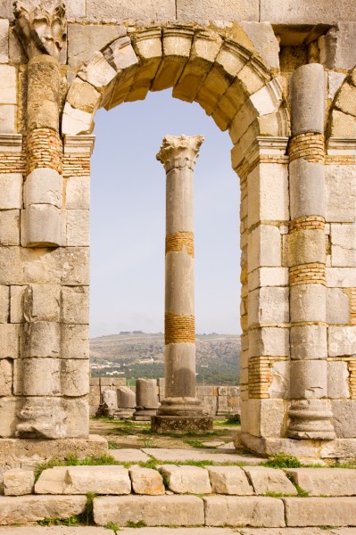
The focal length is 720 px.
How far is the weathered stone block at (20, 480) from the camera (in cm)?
716.4
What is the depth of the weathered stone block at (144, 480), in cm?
728.1
